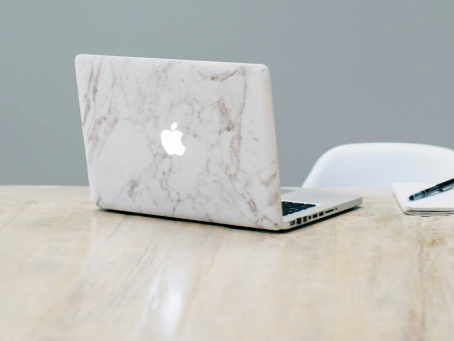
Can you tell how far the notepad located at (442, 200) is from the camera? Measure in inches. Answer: 65.8in.
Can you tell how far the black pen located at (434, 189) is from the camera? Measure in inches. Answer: 67.9in.
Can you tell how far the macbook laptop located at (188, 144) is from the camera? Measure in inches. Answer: 60.5in.
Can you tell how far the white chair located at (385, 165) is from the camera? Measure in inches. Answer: 87.4in.
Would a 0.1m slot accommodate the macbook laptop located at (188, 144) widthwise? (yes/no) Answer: No.
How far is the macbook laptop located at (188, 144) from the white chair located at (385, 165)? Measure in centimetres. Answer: 77.9cm.
